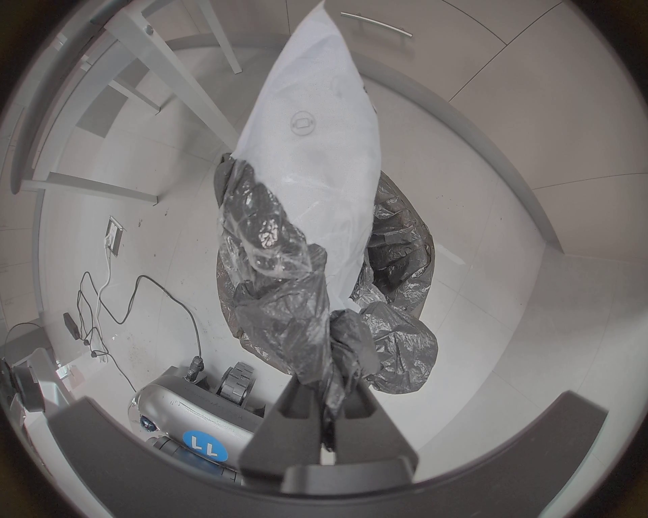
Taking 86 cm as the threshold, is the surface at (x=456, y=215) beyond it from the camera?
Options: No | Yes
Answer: No
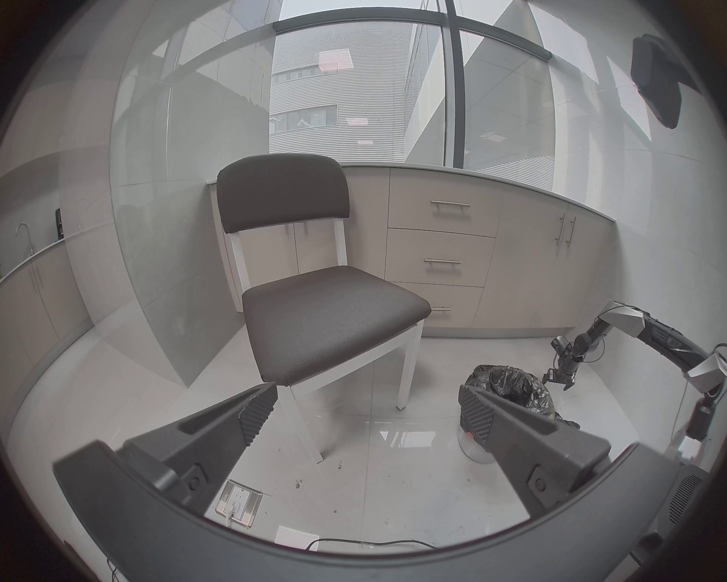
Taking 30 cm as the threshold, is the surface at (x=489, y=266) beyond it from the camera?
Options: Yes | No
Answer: Yes
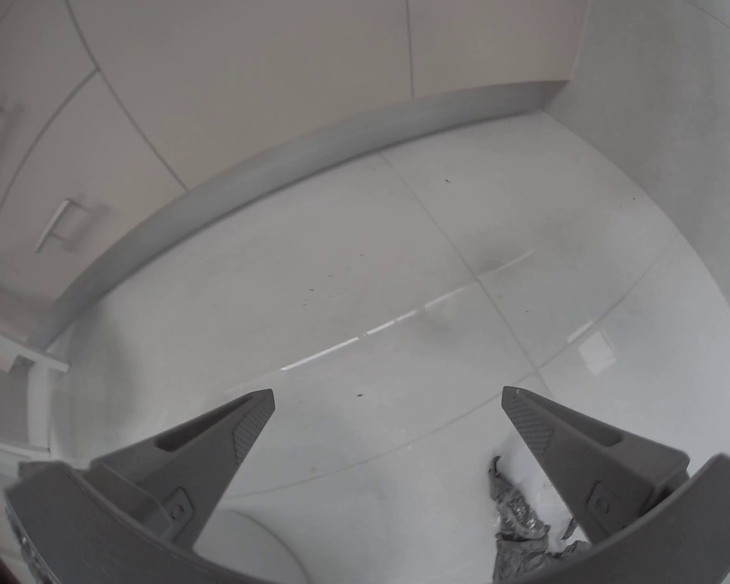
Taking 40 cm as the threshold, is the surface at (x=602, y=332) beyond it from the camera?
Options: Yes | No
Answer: No
